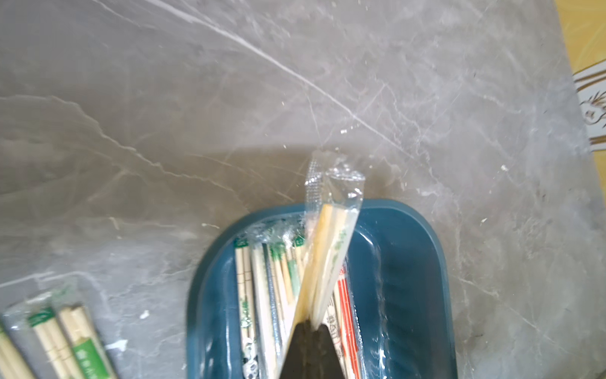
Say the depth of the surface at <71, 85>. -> 6.7 inches
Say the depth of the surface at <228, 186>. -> 7.7 inches
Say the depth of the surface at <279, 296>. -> 7.0 inches
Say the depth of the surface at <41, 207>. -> 6.3 inches
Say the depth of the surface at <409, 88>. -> 10.1 inches
